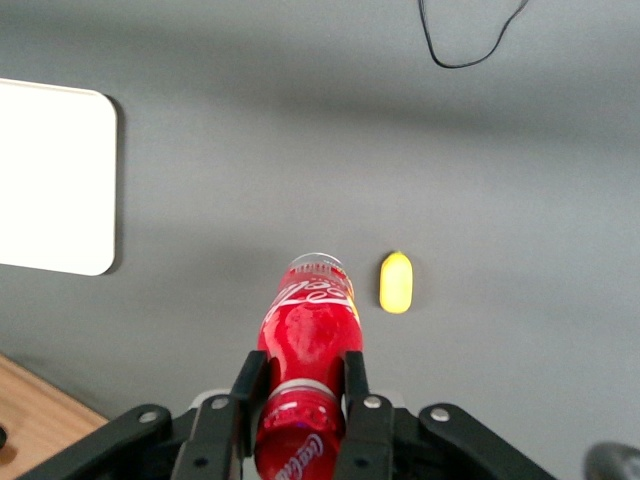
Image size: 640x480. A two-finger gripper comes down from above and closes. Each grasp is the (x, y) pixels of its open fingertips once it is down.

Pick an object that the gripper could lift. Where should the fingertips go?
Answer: [[371, 279], [415, 279]]

